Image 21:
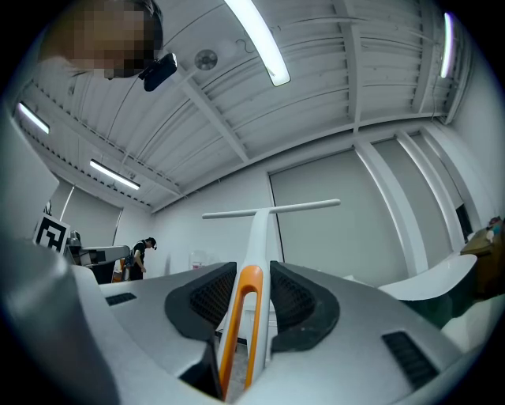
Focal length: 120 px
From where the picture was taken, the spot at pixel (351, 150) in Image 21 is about 1.55 meters away.
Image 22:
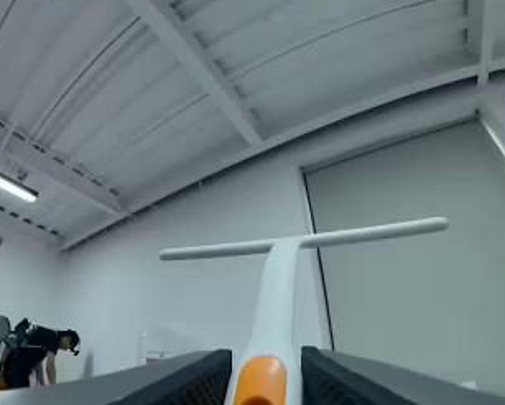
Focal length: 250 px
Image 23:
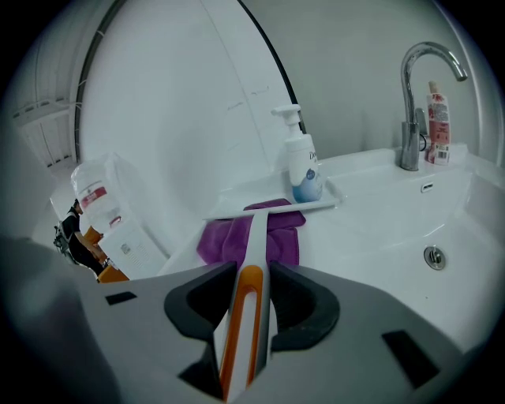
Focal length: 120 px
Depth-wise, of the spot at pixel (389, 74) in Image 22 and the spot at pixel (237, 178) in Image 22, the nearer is the spot at pixel (389, 74) in Image 22.
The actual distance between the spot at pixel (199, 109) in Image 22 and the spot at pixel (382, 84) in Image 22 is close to 1.42 meters.
